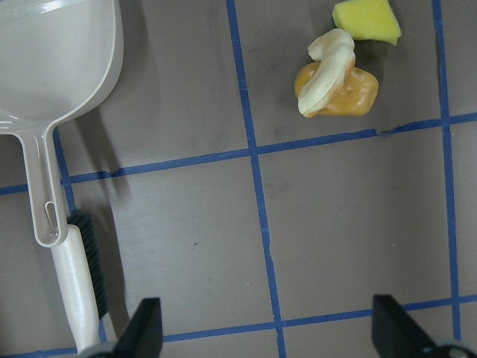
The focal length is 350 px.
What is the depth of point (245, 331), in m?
0.472
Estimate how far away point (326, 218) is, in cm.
44.4
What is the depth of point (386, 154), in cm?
42.9
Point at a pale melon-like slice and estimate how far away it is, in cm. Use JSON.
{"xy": [329, 63], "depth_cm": 33.7}
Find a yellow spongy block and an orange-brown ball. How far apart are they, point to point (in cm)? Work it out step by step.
Yellow spongy block: at (366, 21), depth ≈ 37.6 cm
Orange-brown ball: at (347, 93), depth ≈ 36.8 cm
Offset in the image plane ≈ 8.5 cm
Depth offset = 37.6 - 36.8 = 0.8 cm
Distance = √(offset in the image plane² + depth offset²) = √(8.5² + 0.8²) = 8.5 cm
